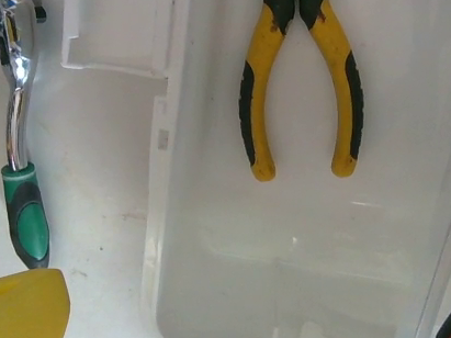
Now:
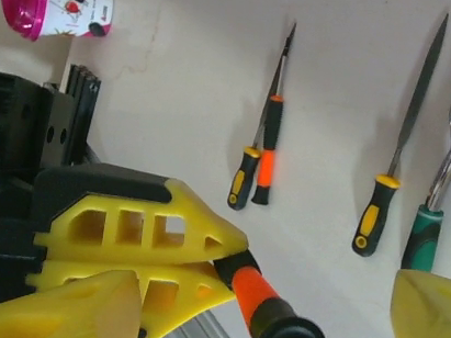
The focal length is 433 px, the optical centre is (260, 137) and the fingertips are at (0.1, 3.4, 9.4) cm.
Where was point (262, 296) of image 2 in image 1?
out of view
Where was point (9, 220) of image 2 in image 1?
out of view
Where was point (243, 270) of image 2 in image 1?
out of view
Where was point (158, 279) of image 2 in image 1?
out of view
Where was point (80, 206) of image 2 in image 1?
out of view
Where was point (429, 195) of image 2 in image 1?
[8, 152]
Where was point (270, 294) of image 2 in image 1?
out of view
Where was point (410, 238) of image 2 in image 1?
[8, 211]
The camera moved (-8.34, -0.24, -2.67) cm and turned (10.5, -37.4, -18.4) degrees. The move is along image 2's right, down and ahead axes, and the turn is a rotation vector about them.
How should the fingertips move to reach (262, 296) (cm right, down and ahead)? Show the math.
Same point in image 1: out of view, so can't triangulate
Estimated depth: about 10.9 cm
Right of the camera = (x - centre x) * depth / focal length = (262 - 260) * 10.9 / 433 = 0.1 cm
Down from the camera = (y - centre y) * depth / focal length = (296 - 137) * 10.9 / 433 = 4.0 cm
Offset = (right, down, depth) - fingertips = (0.1, 4.0, 10.9) - (0.1, 3.4, 9.4) = (0.0, 0.6, 1.5) cm
Between the fingers? maybe
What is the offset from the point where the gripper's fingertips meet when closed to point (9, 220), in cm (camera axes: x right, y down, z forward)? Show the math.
Same point in image 1: out of view, so can't triangulate
Estimated depth: about 11.9 cm
Right of the camera = (x - centre x) * depth / focal length = (9 - 260) * 11.9 / 433 = -6.9 cm
Down from the camera = (y - centre y) * depth / focal length = (220 - 137) * 11.9 / 433 = 2.3 cm
Offset = (right, down, depth) - fingertips = (-6.9, 2.3, 11.9) - (0.1, 3.4, 9.4) = (-7.0, -1.1, 2.5) cm
Between the fingers? no
